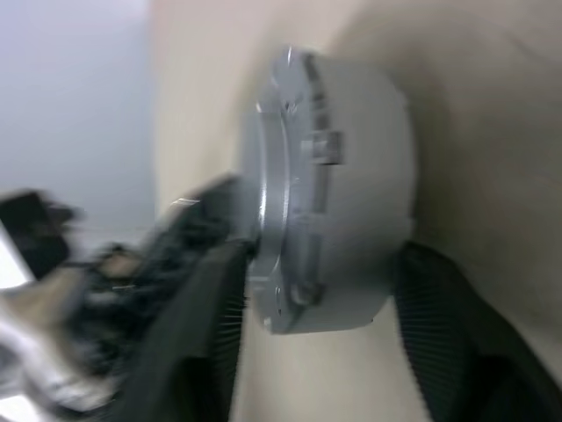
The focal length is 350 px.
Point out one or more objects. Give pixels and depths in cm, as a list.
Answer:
- motor housing [360, 176]: 7.8 cm

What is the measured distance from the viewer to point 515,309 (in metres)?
0.075

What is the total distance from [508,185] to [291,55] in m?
0.064

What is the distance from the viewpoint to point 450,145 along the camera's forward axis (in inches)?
3.44

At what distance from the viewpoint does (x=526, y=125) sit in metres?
0.073

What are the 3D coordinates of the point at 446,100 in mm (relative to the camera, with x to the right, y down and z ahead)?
(44, -29, 89)

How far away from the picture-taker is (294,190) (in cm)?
9.0

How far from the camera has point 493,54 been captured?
0.079 metres

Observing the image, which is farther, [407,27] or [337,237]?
[407,27]

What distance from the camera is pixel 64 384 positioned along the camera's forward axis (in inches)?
5.53

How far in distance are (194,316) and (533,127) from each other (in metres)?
0.078

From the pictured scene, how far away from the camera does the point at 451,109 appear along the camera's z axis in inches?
3.47

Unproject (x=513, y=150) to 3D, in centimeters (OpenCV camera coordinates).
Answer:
(5.2, -1.3, 7.6)

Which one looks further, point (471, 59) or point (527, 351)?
point (471, 59)

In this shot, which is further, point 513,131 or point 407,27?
point 407,27

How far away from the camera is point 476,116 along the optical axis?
0.083 metres

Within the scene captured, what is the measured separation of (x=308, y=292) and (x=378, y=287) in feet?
0.060

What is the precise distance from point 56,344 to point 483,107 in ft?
0.549
